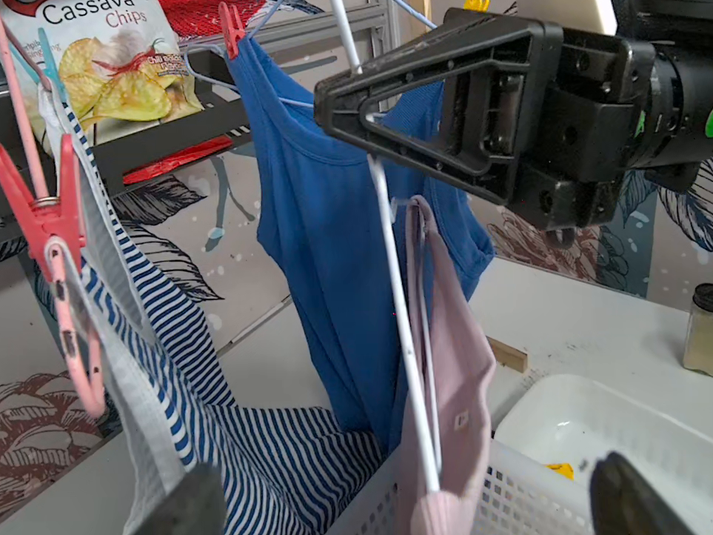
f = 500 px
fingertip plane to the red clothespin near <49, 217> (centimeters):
10.3
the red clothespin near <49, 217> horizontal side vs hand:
left
